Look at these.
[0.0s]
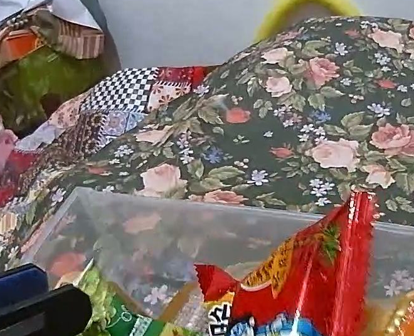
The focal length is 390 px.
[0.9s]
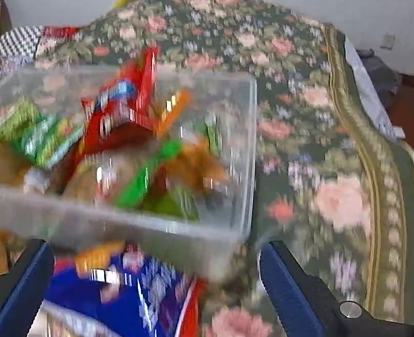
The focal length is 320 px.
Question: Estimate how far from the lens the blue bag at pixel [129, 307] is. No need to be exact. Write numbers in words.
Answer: Fifteen centimetres.

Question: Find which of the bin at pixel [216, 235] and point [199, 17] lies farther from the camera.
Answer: Point [199, 17].

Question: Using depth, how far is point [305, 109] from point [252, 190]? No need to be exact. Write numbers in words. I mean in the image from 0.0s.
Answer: Sixteen centimetres.

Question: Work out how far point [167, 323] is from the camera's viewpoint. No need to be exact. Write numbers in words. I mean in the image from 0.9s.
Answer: Fifteen centimetres.

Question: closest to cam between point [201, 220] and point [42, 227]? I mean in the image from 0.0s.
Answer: Point [201, 220].

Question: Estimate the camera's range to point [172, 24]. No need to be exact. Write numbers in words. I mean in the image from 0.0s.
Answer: One hundred fifty-five centimetres.

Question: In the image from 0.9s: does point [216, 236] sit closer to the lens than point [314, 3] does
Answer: Yes.

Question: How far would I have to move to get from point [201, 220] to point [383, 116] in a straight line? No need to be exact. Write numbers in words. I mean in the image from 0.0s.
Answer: Thirty-two centimetres.

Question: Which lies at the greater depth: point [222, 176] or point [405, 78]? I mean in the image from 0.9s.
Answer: Point [405, 78].

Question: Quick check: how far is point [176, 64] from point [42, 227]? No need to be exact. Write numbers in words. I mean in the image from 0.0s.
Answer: One hundred forty-one centimetres.

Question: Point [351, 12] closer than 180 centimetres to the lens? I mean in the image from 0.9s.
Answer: Yes.

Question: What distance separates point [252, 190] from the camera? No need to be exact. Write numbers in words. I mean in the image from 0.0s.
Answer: Thirty-five centimetres.

